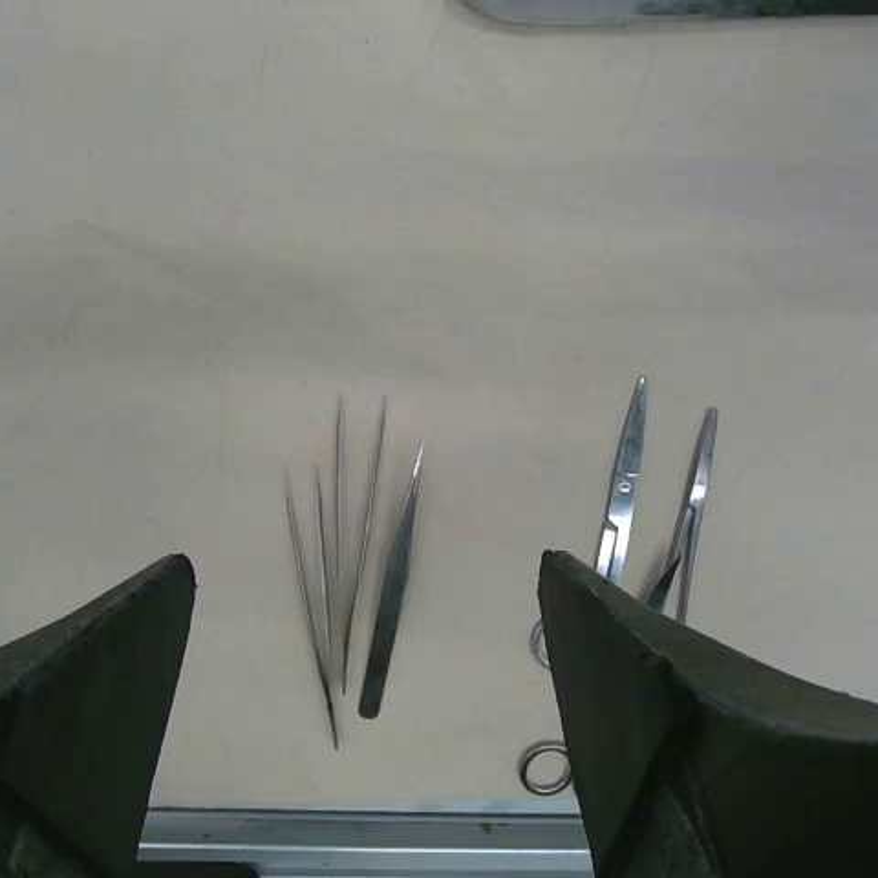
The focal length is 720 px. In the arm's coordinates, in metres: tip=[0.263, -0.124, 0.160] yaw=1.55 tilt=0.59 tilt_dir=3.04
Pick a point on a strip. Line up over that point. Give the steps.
Strip: at (361, 838)
Where the gripper would land: (361, 415)
Error right in the picture ≈ -0.002 m
Error up in the picture ≈ -0.210 m
Picture right, in the arm's axes = (cos(yaw), sin(yaw)) = (cos(1.55), sin(1.55)) = (0.021, 1.000)
Picture up, in the arm's axes = (-sin(yaw), cos(yaw)) = (-1.000, 0.021)
Move = error right × picture right + error up × picture up = -0.002 × (0.021, 1.000) + (-0.210) × (-1.000, 0.021) = (0.210, -0.006) m
New position = tip + move = (0.263, -0.124) + (0.210, -0.006) = (0.473, -0.130) m
Length of the move = √(0.210² + (-0.006)²) = 0.210 m
Already lined up (within 0.02 m)? 0.210 ≥ 0.02, so no
